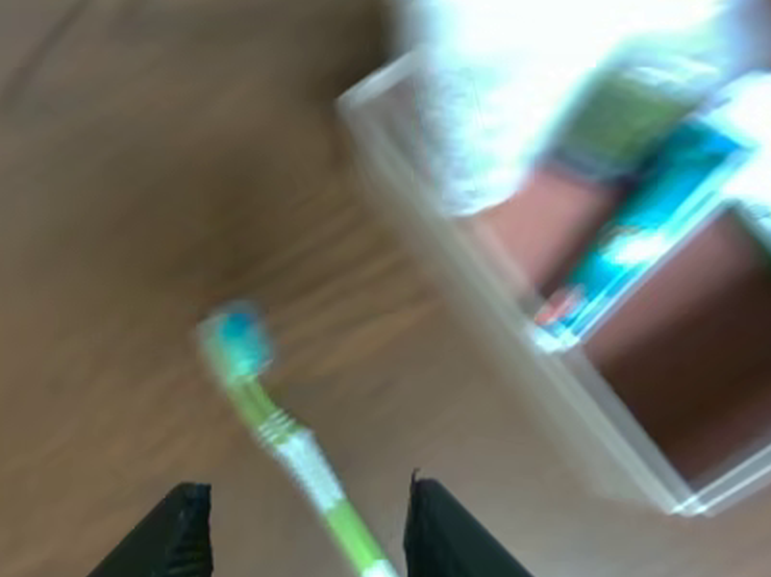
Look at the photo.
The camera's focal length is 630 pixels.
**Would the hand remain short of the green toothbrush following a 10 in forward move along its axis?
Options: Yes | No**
No

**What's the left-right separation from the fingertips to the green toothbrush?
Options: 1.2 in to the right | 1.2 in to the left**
1.2 in to the left

